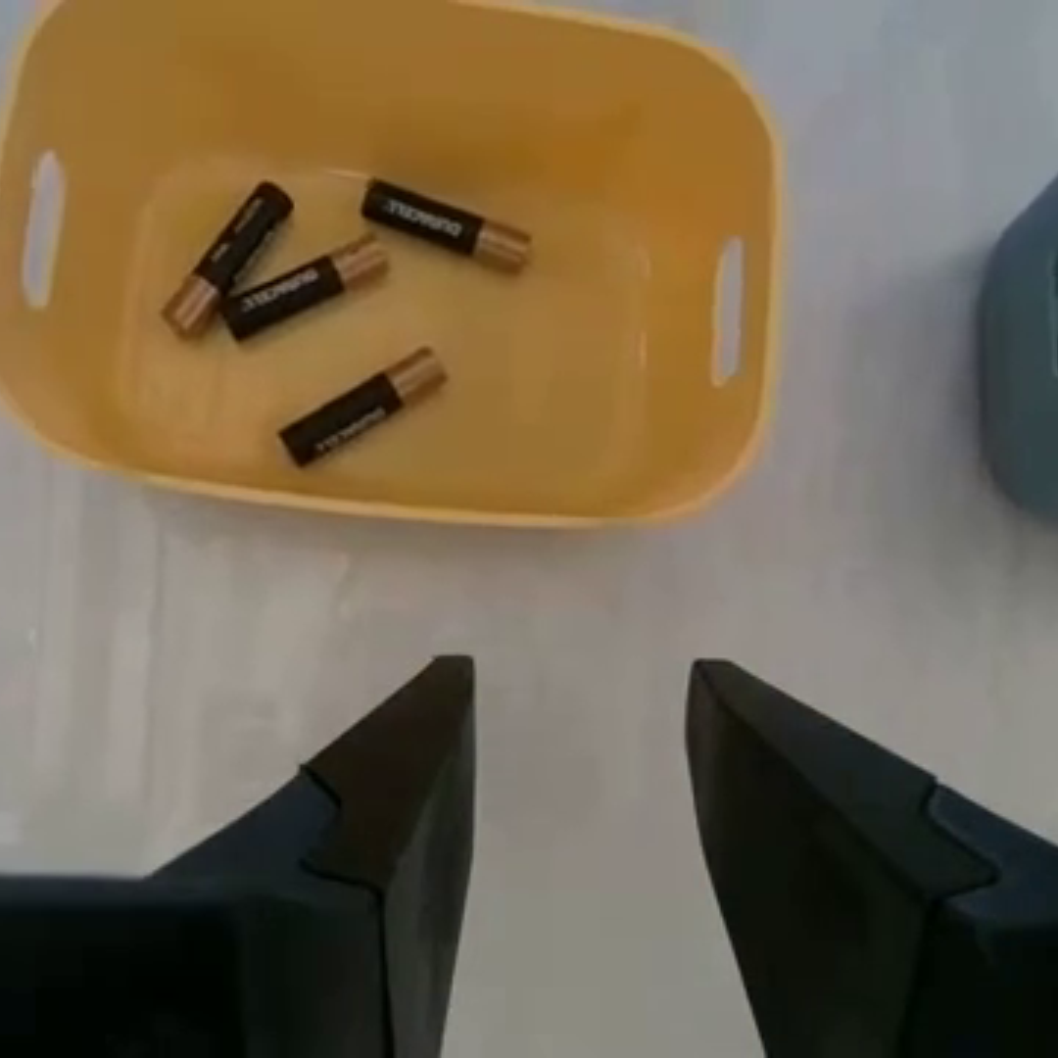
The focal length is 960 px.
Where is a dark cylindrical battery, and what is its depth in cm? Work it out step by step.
Pixel: (409, 380)
Opposite edges: (288, 451), (440, 363)
Apparent size = sqrt((440 - 288)**2 + (451 - 363)**2) = 176 px
Physical size ~ 4.3 cm
Depth = focal length * physical size / apparent size = 960 * 4.3 / 176 = 23.5 cm
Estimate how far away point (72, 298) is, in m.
0.21
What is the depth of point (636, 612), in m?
0.24
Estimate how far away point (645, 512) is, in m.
0.19
